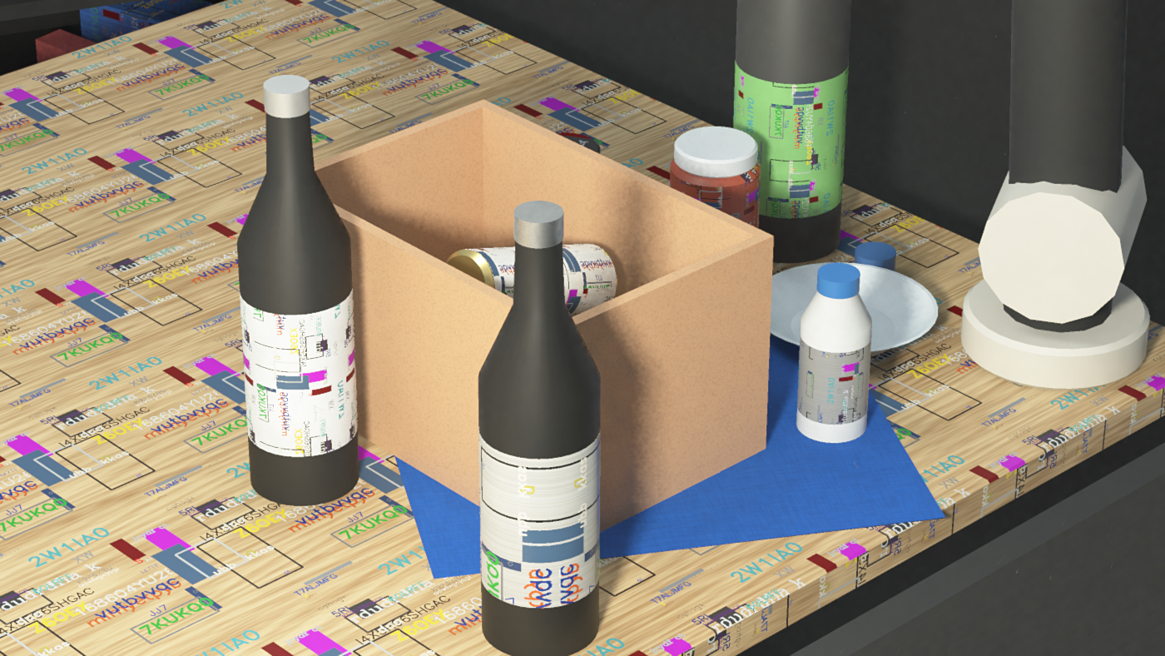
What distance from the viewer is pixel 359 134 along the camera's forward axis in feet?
8.728

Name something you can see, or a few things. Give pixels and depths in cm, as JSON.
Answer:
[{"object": "bottle", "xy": [539, 459], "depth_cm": 191.1}]

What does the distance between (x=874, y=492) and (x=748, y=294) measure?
0.166m

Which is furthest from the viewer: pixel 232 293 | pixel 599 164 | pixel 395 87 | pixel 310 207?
pixel 395 87

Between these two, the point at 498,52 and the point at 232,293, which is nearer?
the point at 232,293

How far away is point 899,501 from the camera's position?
7.052ft

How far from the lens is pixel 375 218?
7.457ft

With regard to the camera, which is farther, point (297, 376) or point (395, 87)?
point (395, 87)

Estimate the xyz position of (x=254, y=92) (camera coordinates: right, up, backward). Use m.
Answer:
(-0.288, 0.206, -2.733)

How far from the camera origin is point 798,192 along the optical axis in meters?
2.427

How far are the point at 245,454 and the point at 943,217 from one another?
2.485 feet

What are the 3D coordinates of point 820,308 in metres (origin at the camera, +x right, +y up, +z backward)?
(0.167, 0.014, -2.179)

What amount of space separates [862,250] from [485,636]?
1.851 ft

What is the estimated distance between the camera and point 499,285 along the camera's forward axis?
6.988 ft

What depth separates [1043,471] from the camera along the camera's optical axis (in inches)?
87.36

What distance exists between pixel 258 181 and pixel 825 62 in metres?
0.504

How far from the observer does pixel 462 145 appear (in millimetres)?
2308

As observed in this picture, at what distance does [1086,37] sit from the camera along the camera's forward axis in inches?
85.74
